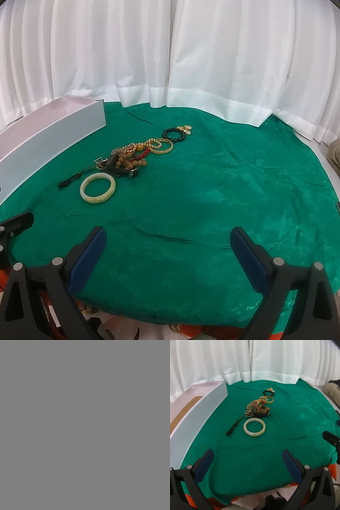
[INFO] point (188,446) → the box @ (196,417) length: 5 in
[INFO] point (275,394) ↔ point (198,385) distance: 19 in
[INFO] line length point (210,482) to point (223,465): 3 in
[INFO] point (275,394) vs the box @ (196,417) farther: point (275,394)
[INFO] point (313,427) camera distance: 12 in
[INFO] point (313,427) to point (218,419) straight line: 17 in
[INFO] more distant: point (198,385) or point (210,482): point (198,385)
